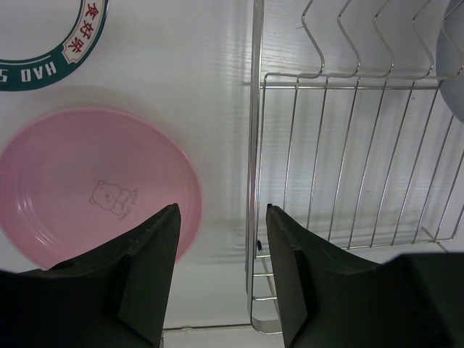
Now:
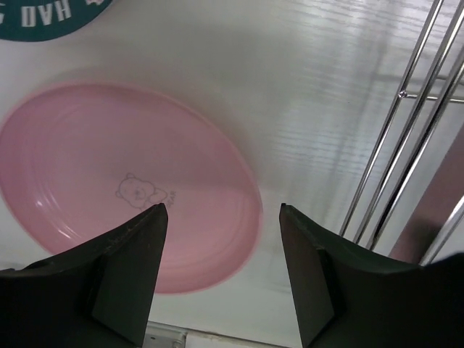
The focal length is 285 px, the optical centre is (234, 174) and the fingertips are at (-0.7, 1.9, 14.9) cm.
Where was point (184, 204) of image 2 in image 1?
[144, 199]
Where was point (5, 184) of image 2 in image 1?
out of view
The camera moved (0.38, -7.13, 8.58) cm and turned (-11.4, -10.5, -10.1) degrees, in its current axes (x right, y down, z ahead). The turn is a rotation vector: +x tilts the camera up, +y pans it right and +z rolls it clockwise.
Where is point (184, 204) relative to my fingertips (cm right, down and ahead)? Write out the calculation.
Same point in image 1: (144, 199)
Lens distortion: small
Without the rotation = (144, 199) rotated by (11.4, 10.5, 10.1) degrees = (200, 131)
Parallax in y = 131 - 204 = -73 px
Pixels from centre = 131 - 174 = -43 px
Depth = (focal length * move down - pixels from centre * move ahead) / parallax = (285 * (-7.13) - (-43) * 8.58) / (-73) = (-2032.05 - (-368.94)) / (-73) = -1663.11 / (-73) = 22.8 cm
Right of the camera = (x - centre x) * depth / focal length = (184 - 234) * 22.8 / 285 = -4.0 cm
Down from the camera = (y - centre y) * depth / focal length = (204 - 174) * 22.8 / 285 = 2.4 cm
From the fingertips = (right, down, depth) - fingertips = (-4.0, 2.4, 22.8) - (-0.7, 1.9, 14.9) = (-3.3, 0.5, 7.9) cm
Between the fingers? no
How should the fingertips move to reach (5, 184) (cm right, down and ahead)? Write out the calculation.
Same point in image 1: out of view, so can't triangulate
Depth ≈ 21.5 cm
Right of the camera ≈ -17.5 cm
Down from the camera ≈ 0.8 cm
From the fingertips = (right, down, depth) - fingertips = (-17.5, 0.8, 21.5) - (-0.7, 1.9, 14.9) = (-16.8, -1.1, 6.6) cm
Between the fingers? no
